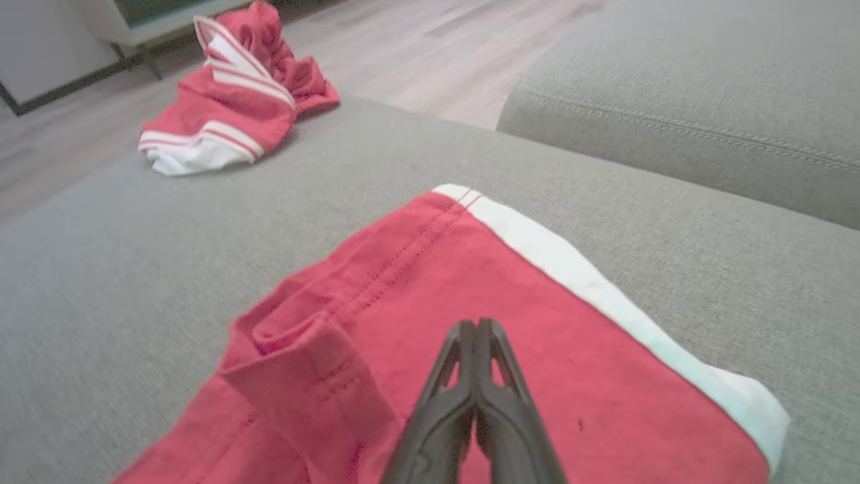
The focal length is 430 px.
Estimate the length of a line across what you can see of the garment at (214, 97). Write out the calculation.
Physical size: about 16.7 cm
Endpoints: (141, 151), (287, 45)
Apparent size = sqrt((287 - 141)^2 + (151 - 45)^2) = 180 px
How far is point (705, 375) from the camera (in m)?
0.133
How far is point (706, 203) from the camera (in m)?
0.263
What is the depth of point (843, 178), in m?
0.346
